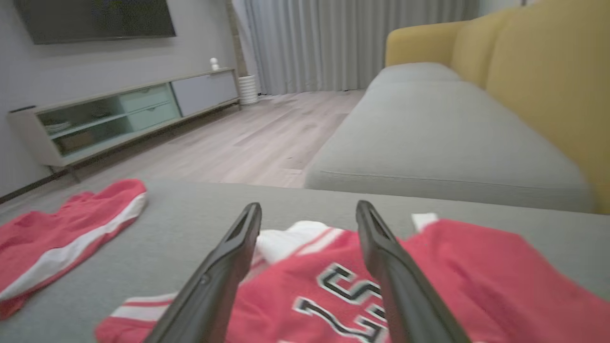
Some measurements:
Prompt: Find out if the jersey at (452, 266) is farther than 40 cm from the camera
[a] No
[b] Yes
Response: a

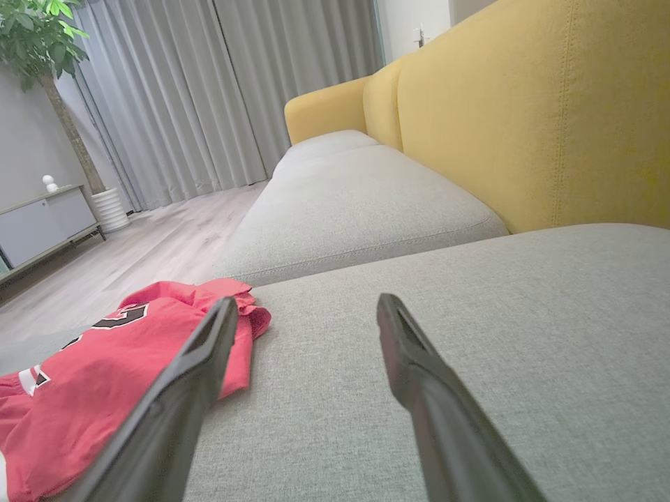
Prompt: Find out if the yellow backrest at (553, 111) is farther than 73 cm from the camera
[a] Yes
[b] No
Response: b

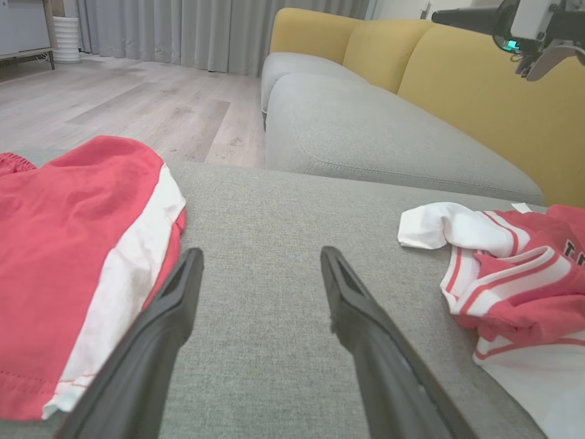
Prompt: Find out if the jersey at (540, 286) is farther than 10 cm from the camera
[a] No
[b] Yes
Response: b

